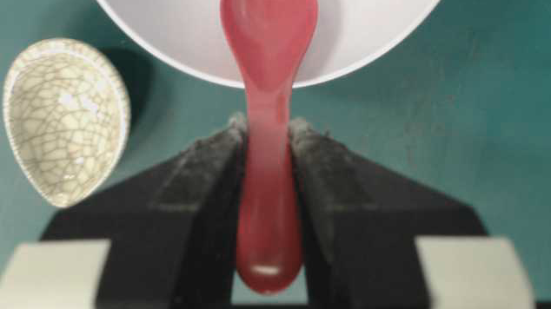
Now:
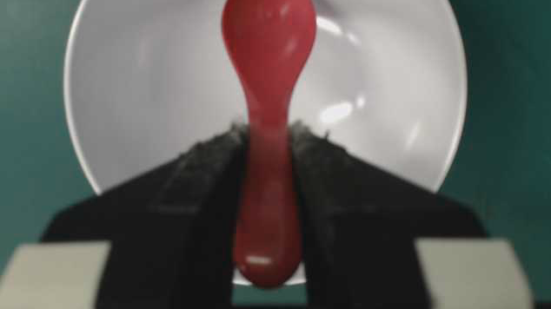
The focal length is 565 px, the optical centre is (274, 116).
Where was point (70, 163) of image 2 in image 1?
out of view
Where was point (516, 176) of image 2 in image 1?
[506, 31]
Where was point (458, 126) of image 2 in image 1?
out of view
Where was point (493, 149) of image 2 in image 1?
[489, 0]
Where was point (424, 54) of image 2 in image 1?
out of view
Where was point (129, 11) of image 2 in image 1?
out of view
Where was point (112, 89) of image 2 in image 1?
out of view
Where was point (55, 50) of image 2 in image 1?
out of view
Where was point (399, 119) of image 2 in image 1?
out of view
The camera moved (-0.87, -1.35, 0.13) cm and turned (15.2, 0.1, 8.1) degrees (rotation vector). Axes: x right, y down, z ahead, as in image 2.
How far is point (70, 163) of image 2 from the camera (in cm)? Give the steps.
Same point in image 1: out of view, so can't triangulate
Estimated depth ≈ 29.3 cm
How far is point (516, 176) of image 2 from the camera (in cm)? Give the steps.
Same point in image 1: (506, 31)
Lens distortion: small
Without the rotation = (506, 31) rotated by (-15.2, -0.1, -8.1) degrees = (499, 150)
Disparity in y = 150 - 176 = -26 px
Pixels from centre = 150 - 116 = 34 px
Depth = (focal length * move down - pixels from centre * move ahead) / disparity = (565 * (-1.35) - 34 * 0.13) / (-26) = (-762.75 - 4.42) / (-26) = -767.17 / (-26) = 29.5 cm
